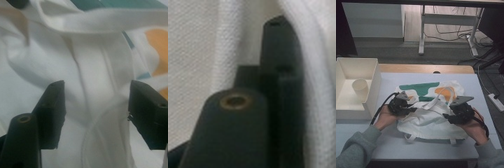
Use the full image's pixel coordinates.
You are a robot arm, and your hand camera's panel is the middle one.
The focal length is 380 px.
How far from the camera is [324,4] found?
104mm

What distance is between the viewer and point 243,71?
9.6 cm

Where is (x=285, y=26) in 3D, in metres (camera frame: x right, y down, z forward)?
(0.009, -0.016, 0.105)

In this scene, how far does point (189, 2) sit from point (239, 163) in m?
0.070

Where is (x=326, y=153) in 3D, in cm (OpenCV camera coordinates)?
(1.7, 1.6, 8.6)

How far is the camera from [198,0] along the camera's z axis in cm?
11.9

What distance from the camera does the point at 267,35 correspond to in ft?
0.335

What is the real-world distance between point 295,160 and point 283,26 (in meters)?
0.038

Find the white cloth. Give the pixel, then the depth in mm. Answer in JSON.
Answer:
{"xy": [329, 49], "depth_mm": 101}

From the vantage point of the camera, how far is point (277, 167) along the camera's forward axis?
0.086 metres

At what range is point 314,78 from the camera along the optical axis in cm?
9.2

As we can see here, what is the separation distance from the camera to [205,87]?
0.118 metres

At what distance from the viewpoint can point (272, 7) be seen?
12.1 centimetres
